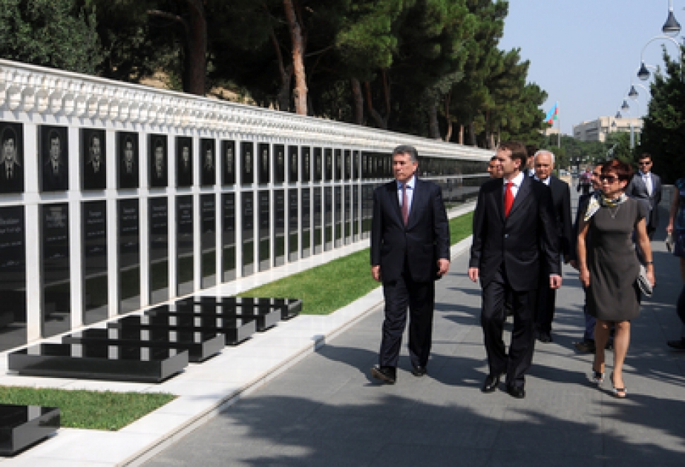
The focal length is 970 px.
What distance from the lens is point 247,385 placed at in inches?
283

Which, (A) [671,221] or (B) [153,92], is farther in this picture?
(B) [153,92]

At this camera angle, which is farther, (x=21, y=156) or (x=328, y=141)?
(x=328, y=141)

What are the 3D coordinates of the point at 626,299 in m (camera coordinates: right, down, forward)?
(2.05, 0.47, 7.01)

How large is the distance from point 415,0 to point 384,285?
30.3 meters

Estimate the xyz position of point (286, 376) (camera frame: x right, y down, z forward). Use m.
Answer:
(-0.45, 1.15, 7.80)

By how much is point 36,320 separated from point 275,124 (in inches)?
340

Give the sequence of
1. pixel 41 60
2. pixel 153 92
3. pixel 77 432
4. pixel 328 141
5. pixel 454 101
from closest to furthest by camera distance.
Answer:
pixel 77 432
pixel 153 92
pixel 328 141
pixel 41 60
pixel 454 101

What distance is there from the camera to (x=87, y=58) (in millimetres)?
30938

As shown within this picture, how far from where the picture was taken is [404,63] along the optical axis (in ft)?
136

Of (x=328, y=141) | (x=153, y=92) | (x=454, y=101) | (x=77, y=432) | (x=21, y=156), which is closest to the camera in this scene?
(x=77, y=432)

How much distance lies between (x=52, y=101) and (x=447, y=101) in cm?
5259

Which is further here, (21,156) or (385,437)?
(21,156)

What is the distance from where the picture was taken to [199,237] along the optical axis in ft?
44.6

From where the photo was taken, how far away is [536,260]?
7.02 metres

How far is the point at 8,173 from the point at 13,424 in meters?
3.99

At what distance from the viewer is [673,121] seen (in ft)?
107

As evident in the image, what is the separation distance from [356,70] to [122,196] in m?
24.2

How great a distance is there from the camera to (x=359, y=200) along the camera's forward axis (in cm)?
2409

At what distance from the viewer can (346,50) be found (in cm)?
3284

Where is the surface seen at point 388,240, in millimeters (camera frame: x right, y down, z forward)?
(360, 55, 7621)

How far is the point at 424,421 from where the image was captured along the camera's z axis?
627 centimetres

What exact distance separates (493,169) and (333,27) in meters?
23.3
